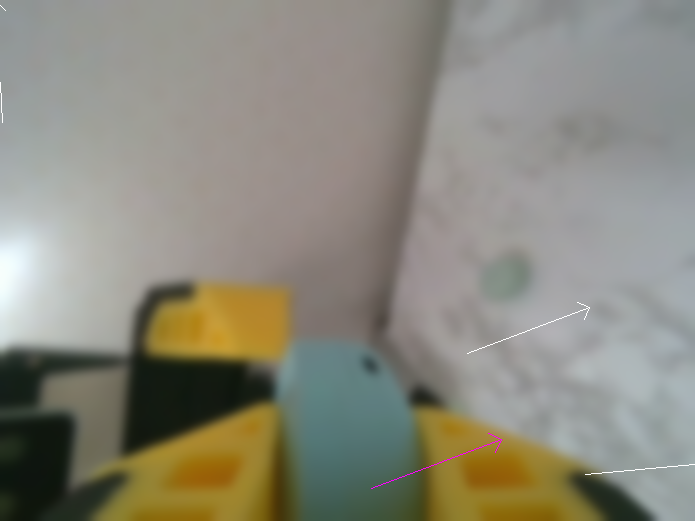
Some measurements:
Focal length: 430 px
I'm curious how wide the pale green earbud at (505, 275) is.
About 0.062 m
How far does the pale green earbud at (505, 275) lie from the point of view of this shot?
About 0.455 m
